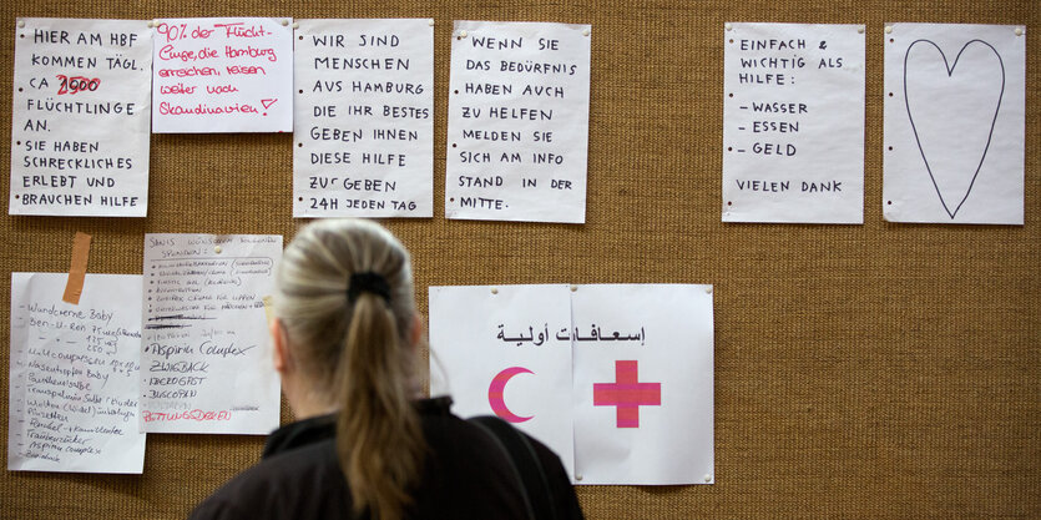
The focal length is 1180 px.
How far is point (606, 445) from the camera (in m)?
1.78
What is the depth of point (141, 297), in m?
1.80
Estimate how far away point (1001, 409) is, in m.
1.79
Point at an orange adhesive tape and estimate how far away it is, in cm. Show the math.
Location: (77, 268)
Opposite edges: (71, 303), (84, 233)
Apparent size = √((84 - 71)² + (303 - 233)²) = 71 px
Real size ≈ 10.8 cm
Distance from the camera = focal length × real size / apparent size = 1180 × 10.8 / 71 = 179.5 cm
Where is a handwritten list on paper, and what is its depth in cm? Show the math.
Location: (518, 121)
Opposite edges: (515, 218), (520, 24)
Apparent size = √((520 - 515)² + (218 - 24)²) = 194 px
Real size ≈ 29.5 cm
Distance from the camera = focal length × real size / apparent size = 1180 × 29.5 / 194 = 179.4 cm
